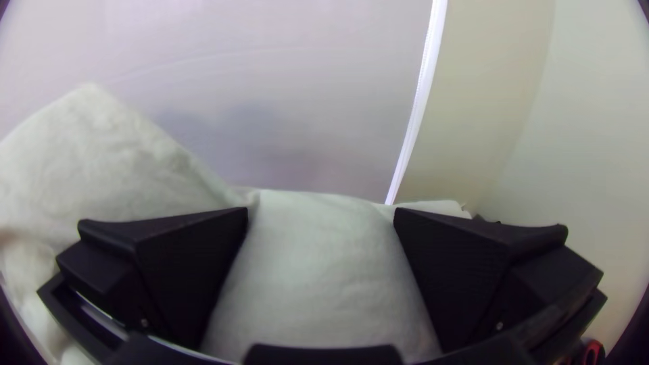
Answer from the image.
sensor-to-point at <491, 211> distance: 866 mm.
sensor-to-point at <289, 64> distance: 303 mm.
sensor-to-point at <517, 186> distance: 747 mm.
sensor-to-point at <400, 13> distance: 315 mm.
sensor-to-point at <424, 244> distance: 79 mm.
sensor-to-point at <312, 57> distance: 310 mm.
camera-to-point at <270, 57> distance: 287 mm.
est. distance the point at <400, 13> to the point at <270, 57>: 223 mm.
